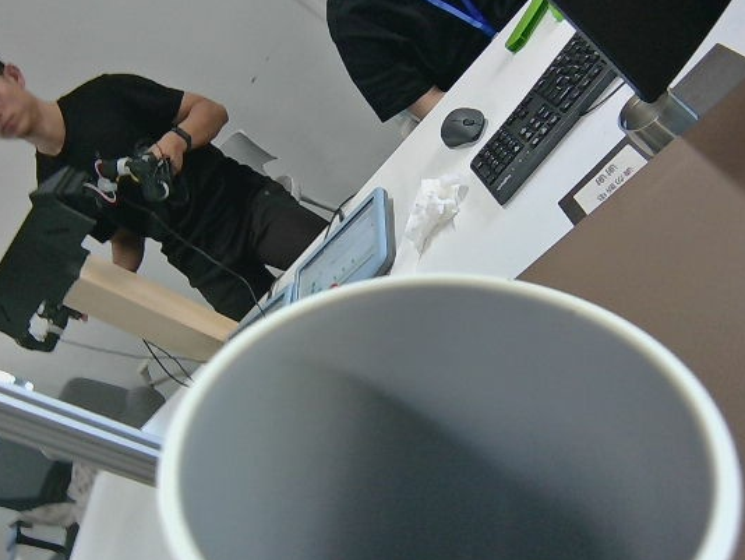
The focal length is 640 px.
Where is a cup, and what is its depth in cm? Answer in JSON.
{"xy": [455, 475], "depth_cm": 14.9}
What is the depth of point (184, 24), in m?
2.331
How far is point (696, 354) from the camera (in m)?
0.477
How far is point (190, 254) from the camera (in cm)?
180.0
